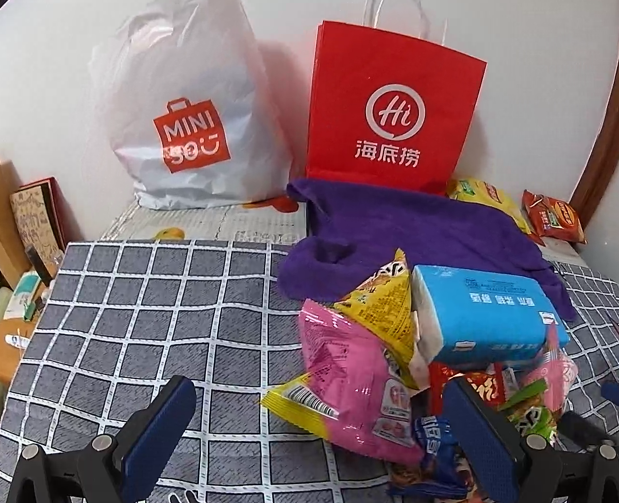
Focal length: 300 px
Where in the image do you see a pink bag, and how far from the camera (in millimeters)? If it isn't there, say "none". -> (354, 384), 151 millimeters
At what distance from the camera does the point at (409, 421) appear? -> 144 millimeters.
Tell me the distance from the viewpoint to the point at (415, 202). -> 437 millimeters.
